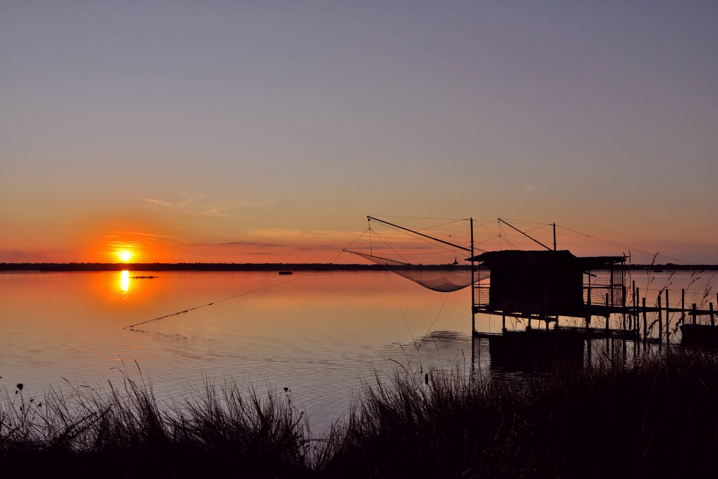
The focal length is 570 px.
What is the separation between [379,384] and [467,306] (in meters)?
41.7

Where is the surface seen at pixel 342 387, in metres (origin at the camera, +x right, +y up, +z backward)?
(-0.45, -3.89, -14.88)

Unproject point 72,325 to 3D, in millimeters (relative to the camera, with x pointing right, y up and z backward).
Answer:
(-15619, -4658, -30828)

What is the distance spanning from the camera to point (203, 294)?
61.3 metres

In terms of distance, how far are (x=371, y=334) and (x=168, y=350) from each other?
1031 cm

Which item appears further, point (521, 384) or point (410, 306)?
point (410, 306)

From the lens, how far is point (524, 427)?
5934 millimetres

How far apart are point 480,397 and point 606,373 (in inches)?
79.1

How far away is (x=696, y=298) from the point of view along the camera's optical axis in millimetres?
42062

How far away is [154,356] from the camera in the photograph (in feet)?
67.3

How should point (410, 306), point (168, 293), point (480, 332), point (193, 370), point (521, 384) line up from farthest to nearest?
point (168, 293) > point (410, 306) > point (480, 332) > point (193, 370) > point (521, 384)

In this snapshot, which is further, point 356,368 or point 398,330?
point 398,330

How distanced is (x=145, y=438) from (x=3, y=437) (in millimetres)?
1284

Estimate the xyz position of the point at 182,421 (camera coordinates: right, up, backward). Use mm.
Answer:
(-1900, -1956, -6090)

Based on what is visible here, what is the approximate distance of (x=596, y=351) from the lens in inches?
392

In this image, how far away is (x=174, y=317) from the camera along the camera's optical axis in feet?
118

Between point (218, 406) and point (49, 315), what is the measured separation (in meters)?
34.4

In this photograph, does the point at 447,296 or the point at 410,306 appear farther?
the point at 447,296

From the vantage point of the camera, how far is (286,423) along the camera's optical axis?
6.40 metres

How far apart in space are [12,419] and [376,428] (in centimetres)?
521

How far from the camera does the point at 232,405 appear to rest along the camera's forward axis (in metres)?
10.4

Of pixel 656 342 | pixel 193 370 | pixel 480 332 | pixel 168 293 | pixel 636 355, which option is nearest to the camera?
pixel 636 355

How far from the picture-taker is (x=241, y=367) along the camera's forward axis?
60.7 ft
